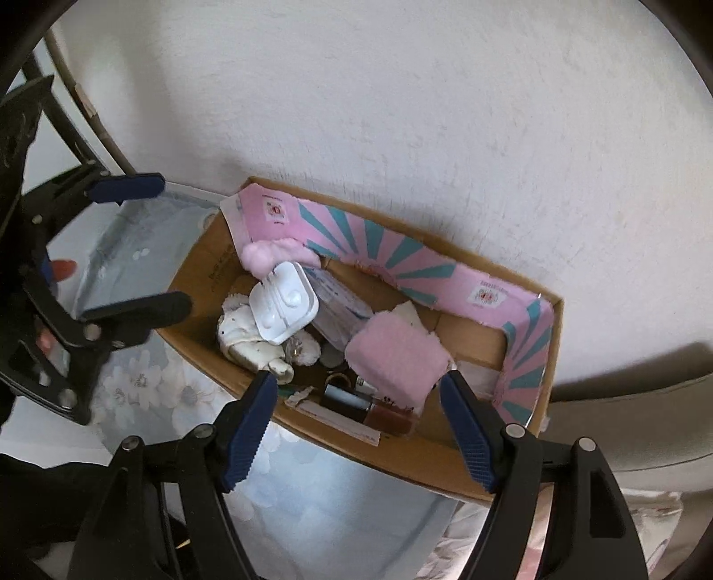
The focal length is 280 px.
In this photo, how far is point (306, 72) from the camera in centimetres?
13.9

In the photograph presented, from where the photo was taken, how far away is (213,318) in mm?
272

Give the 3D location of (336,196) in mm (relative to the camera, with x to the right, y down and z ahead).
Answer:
(-18, -95, 235)

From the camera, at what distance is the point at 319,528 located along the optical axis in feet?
0.664

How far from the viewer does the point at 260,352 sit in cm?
22.5

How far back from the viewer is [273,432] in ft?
0.787

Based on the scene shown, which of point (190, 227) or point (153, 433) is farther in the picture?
point (190, 227)

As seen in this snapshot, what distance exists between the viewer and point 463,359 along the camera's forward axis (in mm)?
248

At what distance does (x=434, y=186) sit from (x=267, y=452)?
0.276 meters

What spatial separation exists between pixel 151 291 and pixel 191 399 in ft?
0.557

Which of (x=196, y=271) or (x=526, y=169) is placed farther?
(x=196, y=271)

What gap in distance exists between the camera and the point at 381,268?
0.870 ft

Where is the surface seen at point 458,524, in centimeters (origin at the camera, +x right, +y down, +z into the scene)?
(10.4, 22.5, 19.6)

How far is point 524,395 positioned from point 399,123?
215 millimetres

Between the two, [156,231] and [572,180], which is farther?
[156,231]

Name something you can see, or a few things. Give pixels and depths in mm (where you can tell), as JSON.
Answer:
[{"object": "cardboard box", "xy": [401, 459]}, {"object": "white earphone case", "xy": [285, 307], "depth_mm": 221}, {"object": "beige chair", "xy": [645, 423]}, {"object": "floral cover", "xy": [311, 490], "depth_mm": 218}]

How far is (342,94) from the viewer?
14.7cm
